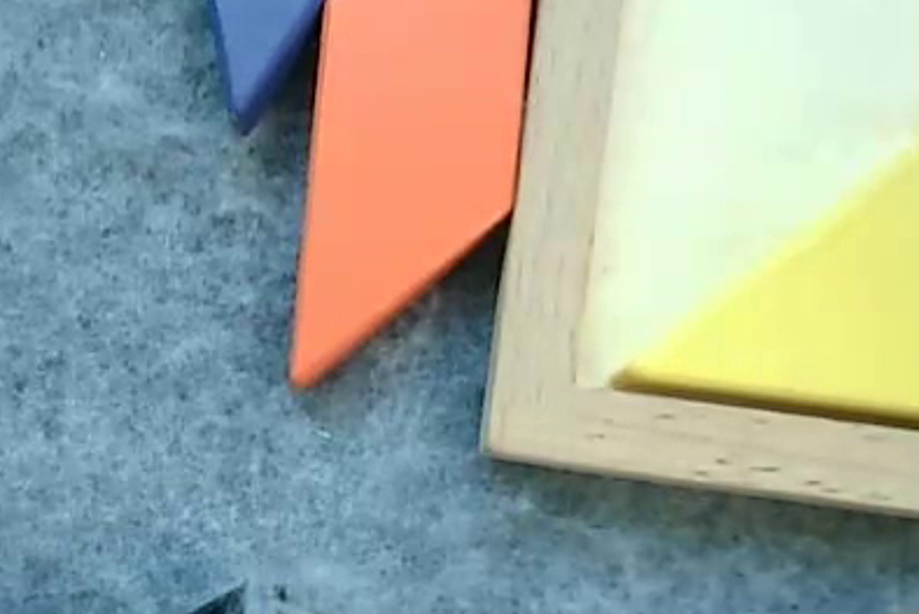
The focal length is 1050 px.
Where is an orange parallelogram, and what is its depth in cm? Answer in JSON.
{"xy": [425, 31], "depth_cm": 12.4}
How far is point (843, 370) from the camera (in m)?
0.12
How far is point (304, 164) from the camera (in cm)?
13.4
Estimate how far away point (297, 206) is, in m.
0.13
